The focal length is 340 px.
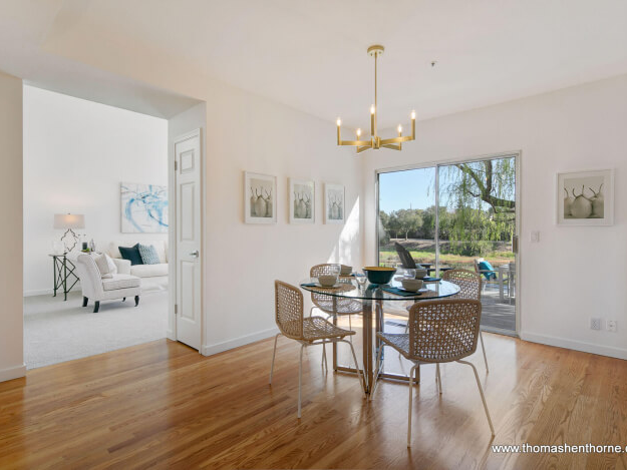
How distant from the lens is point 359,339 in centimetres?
380

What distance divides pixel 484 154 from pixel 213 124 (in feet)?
10.3

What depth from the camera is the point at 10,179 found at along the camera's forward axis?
2747 mm

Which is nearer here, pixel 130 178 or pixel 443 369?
pixel 443 369

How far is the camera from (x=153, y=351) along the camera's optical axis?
3432 millimetres

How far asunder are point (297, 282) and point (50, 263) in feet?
16.7

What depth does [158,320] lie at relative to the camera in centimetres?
460

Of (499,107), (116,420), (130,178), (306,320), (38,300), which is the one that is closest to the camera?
(116,420)

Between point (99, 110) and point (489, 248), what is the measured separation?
293 inches

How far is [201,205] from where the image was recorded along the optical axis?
3.34 meters

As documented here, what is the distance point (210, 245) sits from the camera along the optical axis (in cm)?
336

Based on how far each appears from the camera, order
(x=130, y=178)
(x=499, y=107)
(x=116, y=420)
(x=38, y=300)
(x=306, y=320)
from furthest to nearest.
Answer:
(x=130, y=178), (x=38, y=300), (x=499, y=107), (x=306, y=320), (x=116, y=420)

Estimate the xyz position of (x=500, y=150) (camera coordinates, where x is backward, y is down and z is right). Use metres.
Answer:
(-3.99, -0.98, 2.17)

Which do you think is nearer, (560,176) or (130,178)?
(560,176)

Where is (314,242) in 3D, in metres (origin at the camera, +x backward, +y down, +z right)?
(-4.52, 0.09, 0.01)

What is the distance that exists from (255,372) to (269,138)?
2.48 meters

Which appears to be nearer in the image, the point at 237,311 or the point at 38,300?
the point at 237,311

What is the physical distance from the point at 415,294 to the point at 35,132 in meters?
7.15

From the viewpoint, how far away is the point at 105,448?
1898 millimetres

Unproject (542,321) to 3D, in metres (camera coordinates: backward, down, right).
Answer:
(-3.72, 0.93, 2.47)

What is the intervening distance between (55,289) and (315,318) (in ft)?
18.8

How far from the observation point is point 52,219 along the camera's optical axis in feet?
20.7

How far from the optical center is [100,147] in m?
6.88
